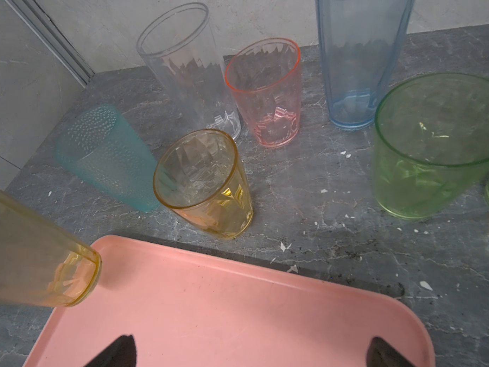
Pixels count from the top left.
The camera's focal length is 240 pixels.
The teal tumbler @ (102, 151) left of the gripper? (Y/N) Y
fingers to the salmon-pink tray @ (252, 339) how far
In cm, please. 13.4
Is the teal tumbler @ (102, 151) beyond where the jaws end up after a 11 cm advance along their pointing direction? (Y/N) Y
